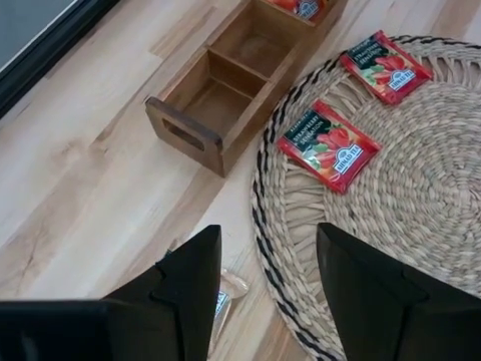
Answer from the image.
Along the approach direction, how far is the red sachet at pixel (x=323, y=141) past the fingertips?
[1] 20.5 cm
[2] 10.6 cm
1
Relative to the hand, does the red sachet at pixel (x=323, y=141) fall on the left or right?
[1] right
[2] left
1
